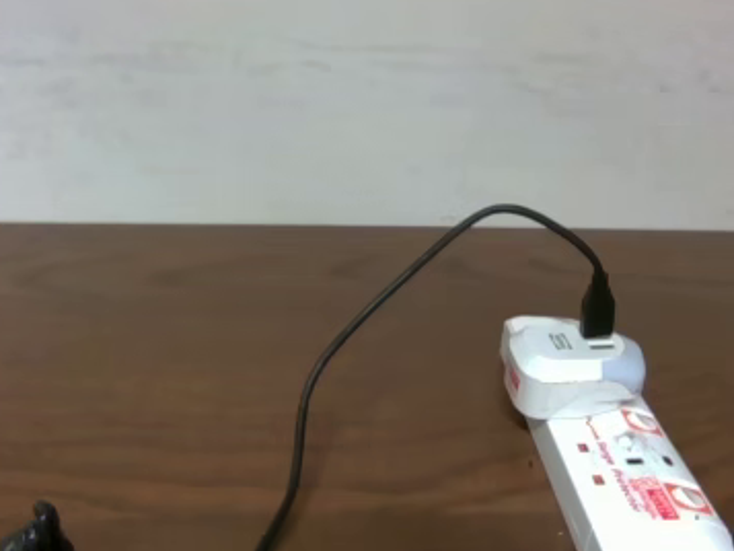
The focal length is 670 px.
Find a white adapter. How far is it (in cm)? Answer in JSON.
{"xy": [650, 533], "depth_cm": 28.1}
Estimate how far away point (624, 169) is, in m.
0.607
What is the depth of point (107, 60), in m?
0.532
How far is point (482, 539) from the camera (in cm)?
30.8
